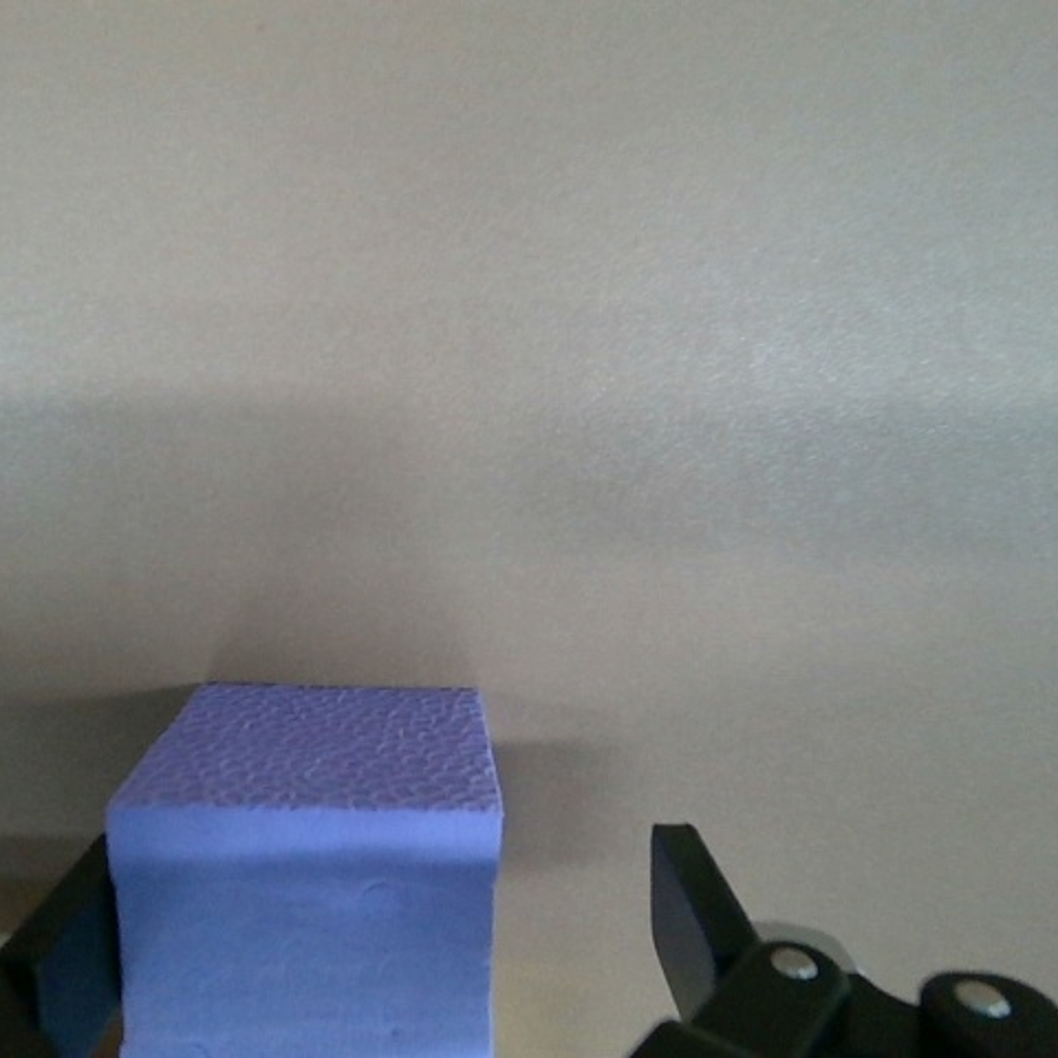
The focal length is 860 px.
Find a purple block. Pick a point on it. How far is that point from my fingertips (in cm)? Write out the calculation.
Where the fingertips would meet: pixel (400, 843), depth ~ 16.4 cm
Purple block: pixel (307, 832), depth ~ 12.6 cm
Ahead = object depth - fingertip depth = 12.6 - 16.4 = -3.8 cm
Right of the fingertips ~ -1.1 cm
Down from the fingertips ~ -1.5 cm
Total distance = sqrt(ahead**2 + right**2 + down**2) = sqrt((-3.8)**2 + (-1.1)**2 + (-1.5)**2) = 4.2 cm
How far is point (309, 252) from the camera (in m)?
0.17
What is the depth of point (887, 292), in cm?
17.9
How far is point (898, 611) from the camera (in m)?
0.19
